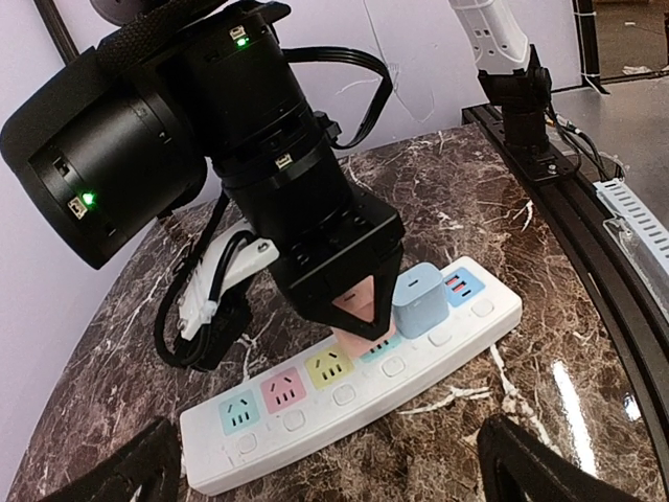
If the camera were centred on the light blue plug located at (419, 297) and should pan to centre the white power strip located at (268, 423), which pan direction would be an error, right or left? Right
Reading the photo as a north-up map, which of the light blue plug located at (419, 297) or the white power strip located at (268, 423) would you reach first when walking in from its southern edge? The white power strip
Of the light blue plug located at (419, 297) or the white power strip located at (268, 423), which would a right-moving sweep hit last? The light blue plug
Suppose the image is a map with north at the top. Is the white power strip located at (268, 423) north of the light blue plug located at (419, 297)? No
